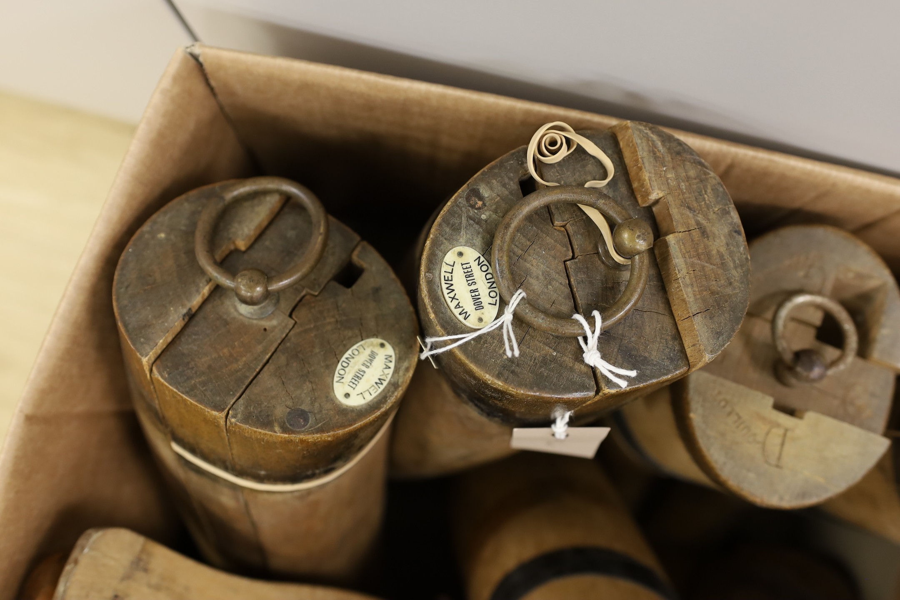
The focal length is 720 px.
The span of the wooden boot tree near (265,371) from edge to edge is 0.10 m.
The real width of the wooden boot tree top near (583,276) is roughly 0.09 m.
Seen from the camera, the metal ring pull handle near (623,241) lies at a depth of 0.23 m.
